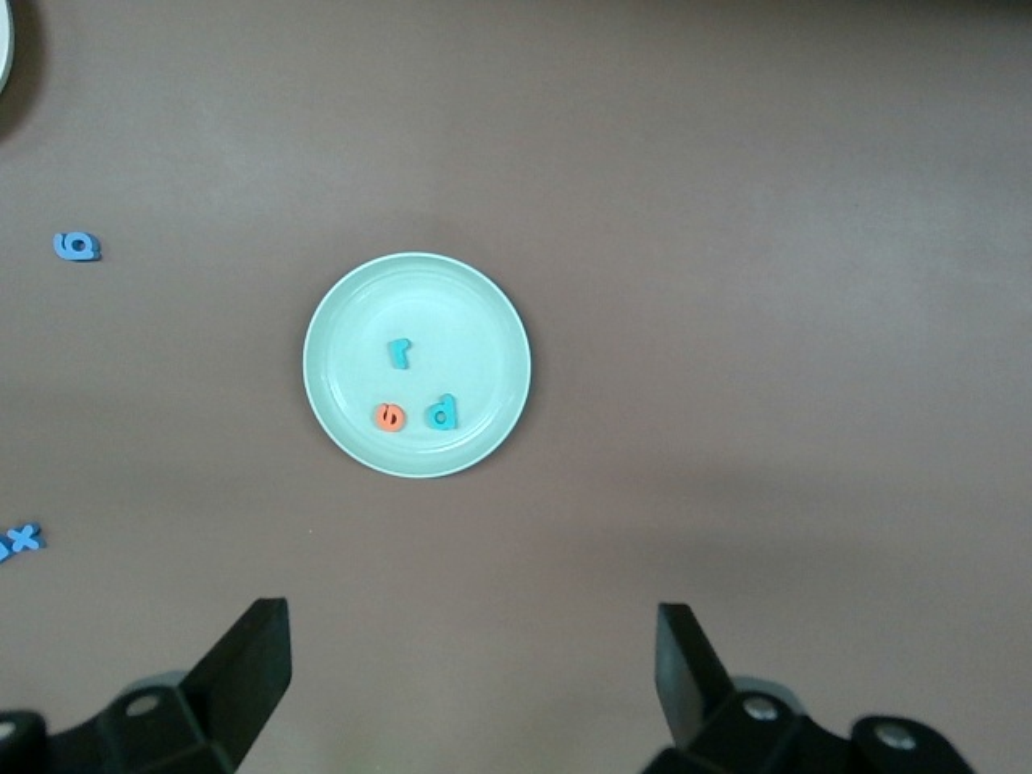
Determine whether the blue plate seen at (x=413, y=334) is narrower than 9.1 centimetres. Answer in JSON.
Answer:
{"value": false}
